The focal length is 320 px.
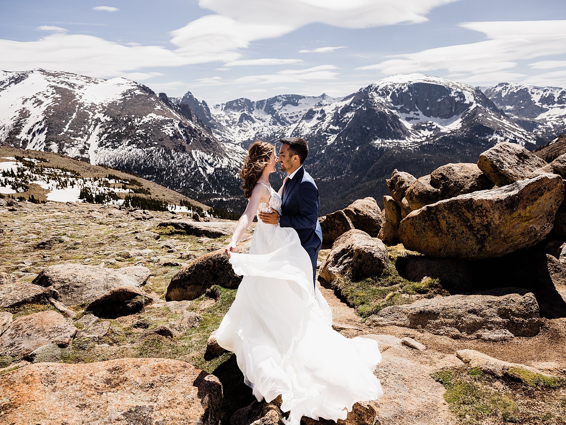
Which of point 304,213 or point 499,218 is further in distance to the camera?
point 499,218

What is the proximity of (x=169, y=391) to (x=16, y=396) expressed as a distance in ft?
6.50

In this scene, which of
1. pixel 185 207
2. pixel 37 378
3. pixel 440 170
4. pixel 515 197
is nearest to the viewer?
pixel 37 378

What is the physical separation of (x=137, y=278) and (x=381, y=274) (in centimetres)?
910

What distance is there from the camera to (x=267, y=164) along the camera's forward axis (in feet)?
20.4

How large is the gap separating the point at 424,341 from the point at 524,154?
32.7 ft

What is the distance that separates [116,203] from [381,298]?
4221 centimetres

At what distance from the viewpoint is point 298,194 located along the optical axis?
6148mm

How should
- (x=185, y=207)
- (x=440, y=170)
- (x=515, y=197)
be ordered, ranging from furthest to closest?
(x=185, y=207), (x=440, y=170), (x=515, y=197)

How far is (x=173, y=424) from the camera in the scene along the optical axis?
4501mm

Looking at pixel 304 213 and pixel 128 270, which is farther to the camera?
pixel 128 270

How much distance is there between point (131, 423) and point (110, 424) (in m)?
0.26

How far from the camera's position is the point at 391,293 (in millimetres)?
10739

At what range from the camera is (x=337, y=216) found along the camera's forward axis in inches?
732

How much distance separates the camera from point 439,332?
334 inches

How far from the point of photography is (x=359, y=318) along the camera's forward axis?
9762mm

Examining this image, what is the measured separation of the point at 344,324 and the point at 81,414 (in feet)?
22.3

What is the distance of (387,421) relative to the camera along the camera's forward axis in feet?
16.8

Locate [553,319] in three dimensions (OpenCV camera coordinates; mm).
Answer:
(7195, 2845, 8570)

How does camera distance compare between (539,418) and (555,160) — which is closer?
(539,418)

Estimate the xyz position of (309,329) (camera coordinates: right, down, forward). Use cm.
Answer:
(47, 210, 573)

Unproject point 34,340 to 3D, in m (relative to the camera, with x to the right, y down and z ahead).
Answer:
(-5.29, 2.71, 6.70)

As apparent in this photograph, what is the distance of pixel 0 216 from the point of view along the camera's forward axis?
21554 mm
